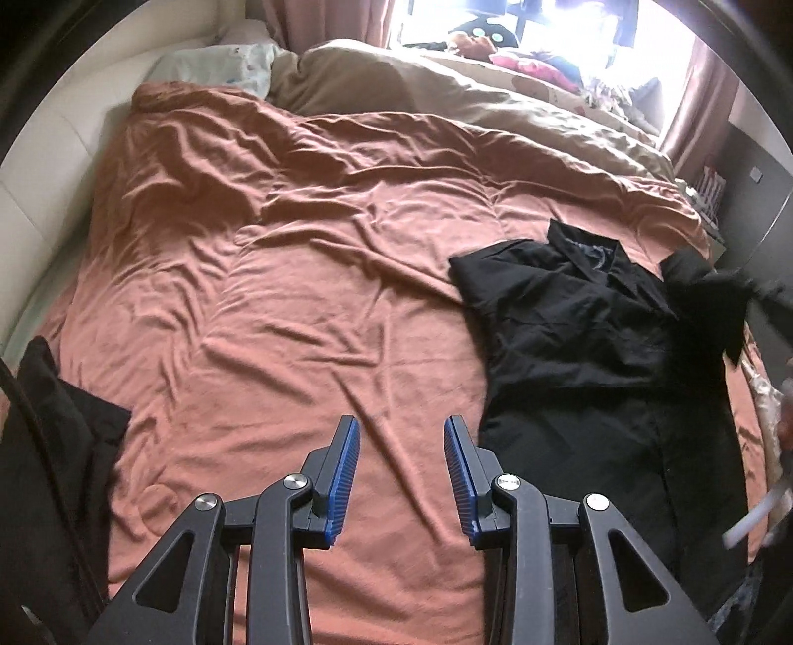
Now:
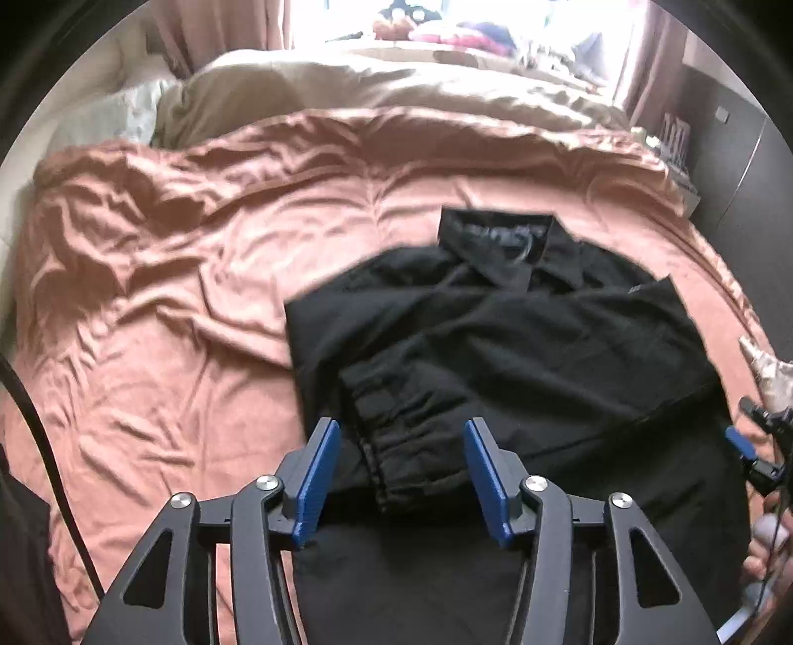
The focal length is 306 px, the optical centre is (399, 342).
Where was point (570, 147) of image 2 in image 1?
[629, 189]
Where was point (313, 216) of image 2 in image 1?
[447, 201]
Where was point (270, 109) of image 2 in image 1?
[386, 101]
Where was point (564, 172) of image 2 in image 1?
[623, 210]
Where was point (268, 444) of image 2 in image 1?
[449, 355]
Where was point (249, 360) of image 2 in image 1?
[423, 293]
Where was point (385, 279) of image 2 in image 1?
[520, 259]
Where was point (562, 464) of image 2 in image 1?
[634, 394]
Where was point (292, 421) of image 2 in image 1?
[466, 340]
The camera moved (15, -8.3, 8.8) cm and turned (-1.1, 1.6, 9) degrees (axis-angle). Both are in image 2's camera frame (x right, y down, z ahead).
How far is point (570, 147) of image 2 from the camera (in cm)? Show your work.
Same point in image 1: (629, 189)
Lens distortion: too large to triangulate
Estimated depth ≈ 45.8 cm
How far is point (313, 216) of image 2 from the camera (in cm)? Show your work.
Same point in image 1: (447, 201)
Lens distortion: too large to triangulate
Estimated depth ≈ 38.4 cm
